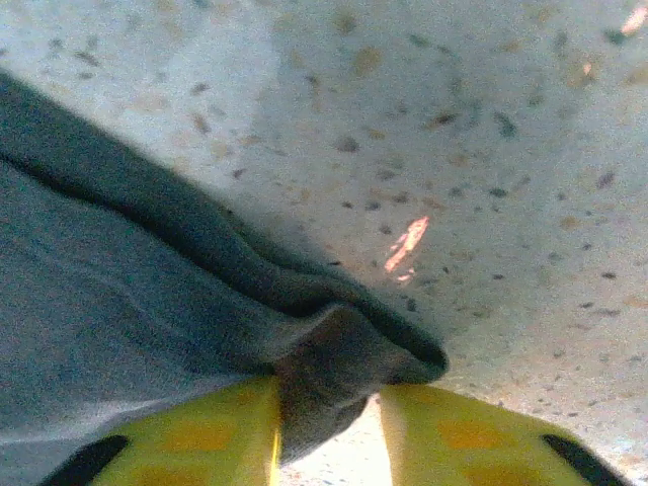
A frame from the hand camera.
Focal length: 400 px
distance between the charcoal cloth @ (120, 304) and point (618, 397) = 0.102 m
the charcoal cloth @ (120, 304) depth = 0.076 m
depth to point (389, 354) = 0.076 m
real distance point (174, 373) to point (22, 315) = 0.033 m
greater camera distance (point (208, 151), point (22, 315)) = point (22, 315)
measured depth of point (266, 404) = 0.075 m
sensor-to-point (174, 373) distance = 0.084 m
